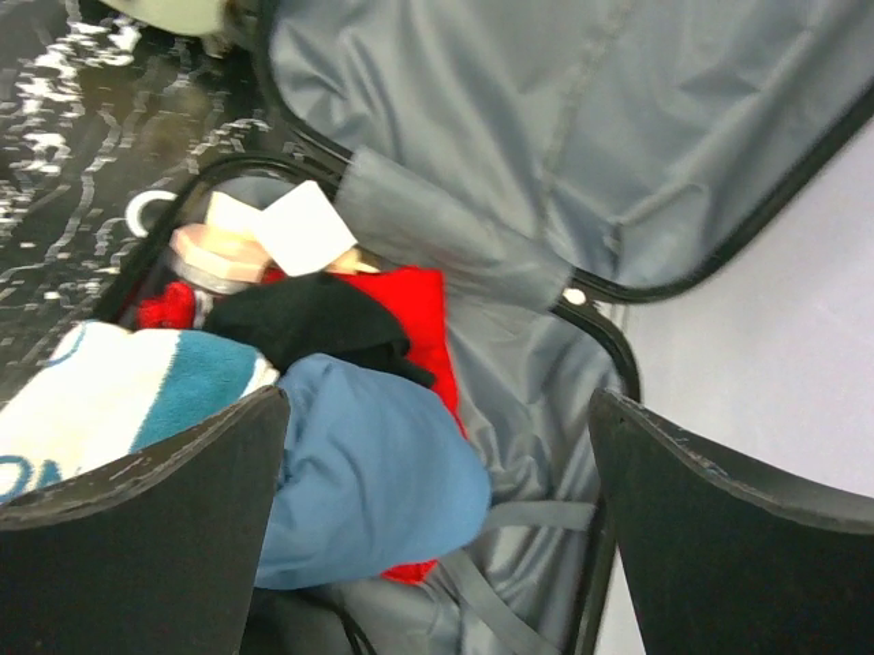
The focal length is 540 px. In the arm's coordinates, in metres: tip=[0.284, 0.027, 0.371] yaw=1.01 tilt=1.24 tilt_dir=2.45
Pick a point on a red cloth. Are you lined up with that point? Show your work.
Red cloth: pixel (407, 292)
Where the gripper would land if lowered vertically: (343, 461)
Gap right in the picture ≈ 0.068 m
Gap up in the picture ≈ 0.157 m
Picture right, in the arm's axes = (cos(yaw), sin(yaw)) = (cos(1.01), sin(1.01)) = (0.532, 0.847)
Picture up, in the arm's axes = (-sin(yaw), cos(yaw)) = (-0.847, 0.532)
Move = gap right × picture right + gap up × picture up = 0.068 × (0.532, 0.847) + 0.157 × (-0.847, 0.532) = (-0.097, 0.141) m
New position = tip + move = (0.284, 0.027) + (-0.097, 0.141) = (0.187, 0.168) m
Distance to move = √((-0.097)² + 0.141²) = 0.171 m
Lined up (within 0.02 m)? 0.171 ≥ 0.02, so no
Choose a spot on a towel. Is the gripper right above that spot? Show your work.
Towel: pixel (116, 389)
Where the gripper would land if lowered vertically: (343, 461)
Gap right in the picture ≈ -0.115 m
Gap up in the picture ≈ 0.034 m
Picture right, in the arm's axes = (cos(yaw), sin(yaw)) = (cos(1.01), sin(1.01)) = (0.532, 0.847)
Picture up, in the arm's axes = (-sin(yaw), cos(yaw)) = (-0.847, 0.532)
Move = gap right × picture right + gap up × picture up = -0.115 × (0.532, 0.847) + 0.034 × (-0.847, 0.532) = (-0.090, -0.079) m
New position = tip + move = (0.284, 0.027) + (-0.090, -0.079) = (0.194, -0.052) m
Distance to move = √((-0.090)² + (-0.079)²) = 0.120 m
Lined up (within 0.02 m)? 0.120 ≥ 0.02, so no
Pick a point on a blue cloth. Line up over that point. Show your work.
Blue cloth: pixel (384, 485)
Where the gripper would land if lowered vertically: (343, 461)
Gap right in the picture ≈ 0.027 m
Gap up in the picture ≈ -0.010 m
Picture right, in the arm's axes = (cos(yaw), sin(yaw)) = (cos(1.01), sin(1.01)) = (0.532, 0.847)
Picture up, in the arm's axes = (-sin(yaw), cos(yaw)) = (-0.847, 0.532)
Move = gap right × picture right + gap up × picture up = 0.027 × (0.532, 0.847) + (-0.010) × (-0.847, 0.532) = (0.023, 0.018) m
New position = tip + move = (0.284, 0.027) + (0.023, 0.018) = (0.307, 0.045) m
Distance to move = √(0.023² + 0.018²) = 0.029 m
Lined up before moving (within 0.02 m)? 0.029 ≥ 0.02, so no
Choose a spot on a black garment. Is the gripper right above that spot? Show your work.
Black garment: pixel (292, 319)
Where the gripper would land if lowered vertically: (343, 461)
Gap right in the picture ≈ -0.029 m
Gap up in the picture ≈ 0.097 m
Picture right, in the arm's axes = (cos(yaw), sin(yaw)) = (cos(1.01), sin(1.01)) = (0.532, 0.847)
Picture up, in the arm's axes = (-sin(yaw), cos(yaw)) = (-0.847, 0.532)
Move = gap right × picture right + gap up × picture up = -0.029 × (0.532, 0.847) + 0.097 × (-0.847, 0.532) = (-0.098, 0.027) m
New position = tip + move = (0.284, 0.027) + (-0.098, 0.027) = (0.186, 0.054) m
Distance to move = √((-0.098)² + 0.027²) = 0.102 m
Lined up (within 0.02 m)? 0.102 ≥ 0.02, so no
